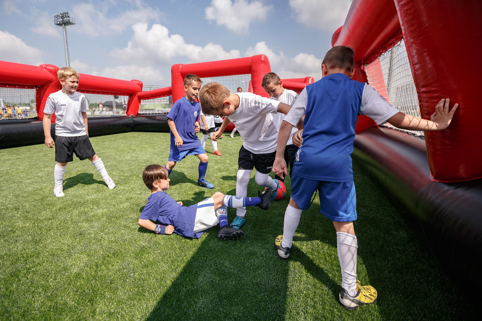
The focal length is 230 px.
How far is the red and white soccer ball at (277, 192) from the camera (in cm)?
322.9
